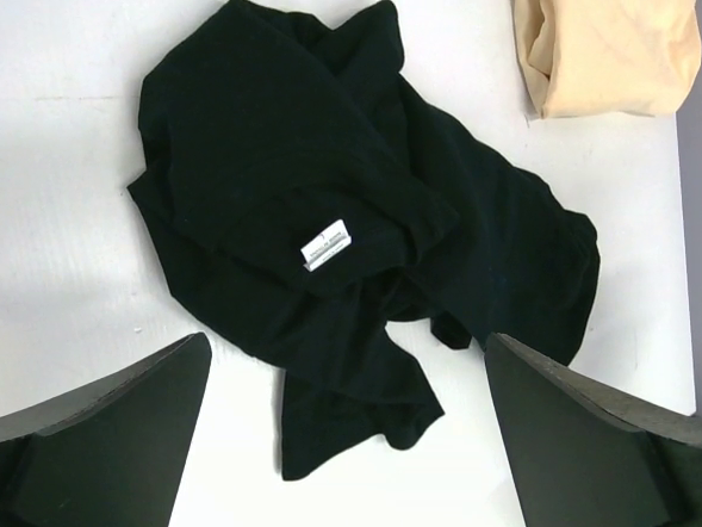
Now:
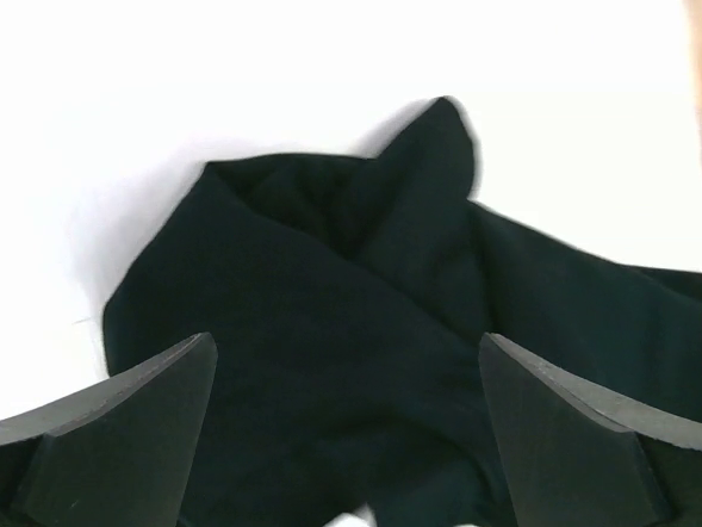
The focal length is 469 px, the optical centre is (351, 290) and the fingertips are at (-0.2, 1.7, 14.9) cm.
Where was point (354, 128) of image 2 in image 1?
[321, 11]
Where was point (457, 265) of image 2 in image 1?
[390, 108]
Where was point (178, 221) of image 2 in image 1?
[214, 22]
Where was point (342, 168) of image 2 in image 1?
[320, 29]
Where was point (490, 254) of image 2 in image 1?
[411, 109]
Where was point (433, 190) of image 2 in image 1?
[377, 58]
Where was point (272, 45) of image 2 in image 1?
out of view
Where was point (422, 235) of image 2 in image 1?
[369, 87]
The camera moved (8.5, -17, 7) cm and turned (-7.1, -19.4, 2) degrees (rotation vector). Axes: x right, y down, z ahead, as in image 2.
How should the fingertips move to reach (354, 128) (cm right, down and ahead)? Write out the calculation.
Same point in image 1: (321, 11)
Lens distortion: small
Without the rotation = (321, 11) rotated by (7.1, 19.4, -2) degrees = (476, -88)
Disparity in y = -88 - 128 = -216 px
Pixels from centre = -88 - 290 = -378 px
Depth = (focal length · move down - pixels from centre · move ahead) / disparity = (469 · (-17) - (-378) · 7) / (-216) = (-7973 - (-2646)) / (-216) = -5327 / (-216) = 24.7 cm
Right of the camera = (x - centre x) · depth / focal length = (354 - 351) · 24.7 / 469 = 0.2 cm
Down from the camera = (y - centre y) · depth / focal length = (128 - 290) · 24.7 / 469 = -8.5 cm
Offset = (right, down, depth) - fingertips = (0.2, -8.5, 24.7) - (-0.2, 1.7, 14.9) = (0.4, -10.2, 9.8) cm
Would closing now pinch that exact spot? no
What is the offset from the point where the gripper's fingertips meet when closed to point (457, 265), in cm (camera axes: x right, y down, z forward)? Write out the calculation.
Same point in image 1: (390, 108)
Lens distortion: small
Without the rotation = (390, 108) rotated by (7.1, 19.4, -2) degrees = (561, 11)
Disparity in y = 11 - 265 = -254 px
Pixels from centre = 11 - 290 = -279 px
Depth = (focal length · move down - pixels from centre · move ahead) / disparity = (469 · (-17) - (-279) · 7) / (-254) = (-7973 - (-1953)) / (-254) = -6020 / (-254) = 23.7 cm
Right of the camera = (x - centre x) · depth / focal length = (457 - 351) · 23.7 / 469 = 5.4 cm
Down from the camera = (y - centre y) · depth / focal length = (265 - 290) · 23.7 / 469 = -1.3 cm
Offset = (right, down, depth) - fingertips = (5.4, -1.3, 23.7) - (-0.2, 1.7, 14.9) = (5.6, -3.0, 8.8) cm
Would closing now pinch that exact spot? no
